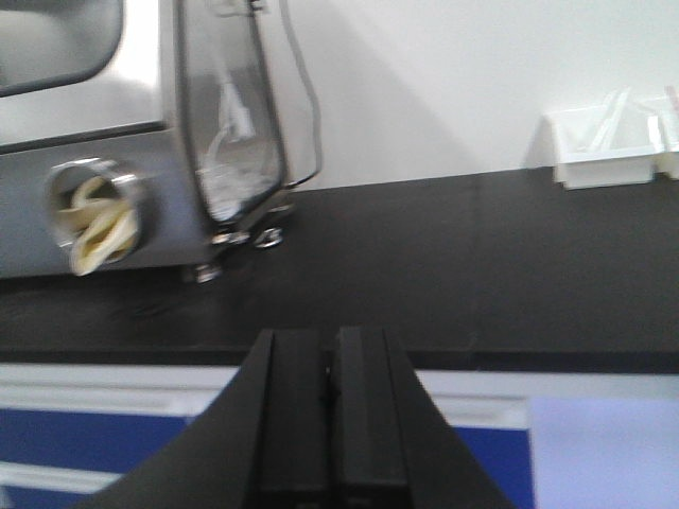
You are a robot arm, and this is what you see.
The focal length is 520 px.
<question>Is the spot at (385, 74) less than 61cm out from the lens?</question>
<answer>no</answer>
<question>From the camera, how far is the spot at (326, 378)? Use a full sentence.</question>
<answer>Seen from the camera, the spot at (326, 378) lies at a depth of 10.2cm.</answer>
<question>How far is the spot at (156, 441) from me, looking through this camera? Use a full sentence.</question>
<answer>The spot at (156, 441) sits 68.7cm from the camera.</answer>
<question>What's the depth to the spot at (428, 227)? Use a full sentence.</question>
<answer>The camera sees the spot at (428, 227) at a depth of 85.7cm.</answer>
